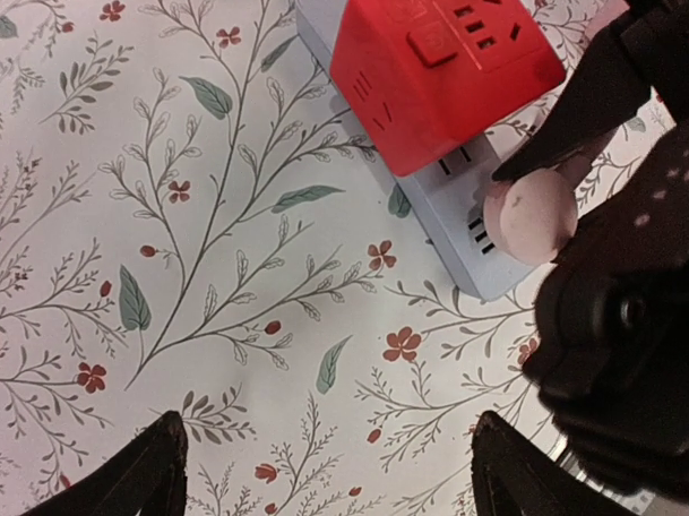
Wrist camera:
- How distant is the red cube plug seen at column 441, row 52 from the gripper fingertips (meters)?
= 0.111
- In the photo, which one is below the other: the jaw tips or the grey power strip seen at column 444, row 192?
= The jaw tips
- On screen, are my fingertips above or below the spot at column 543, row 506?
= Above
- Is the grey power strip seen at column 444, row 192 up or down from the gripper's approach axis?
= up
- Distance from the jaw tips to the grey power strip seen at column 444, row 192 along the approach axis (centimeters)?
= 9.4
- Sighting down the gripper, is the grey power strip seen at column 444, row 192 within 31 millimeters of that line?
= No
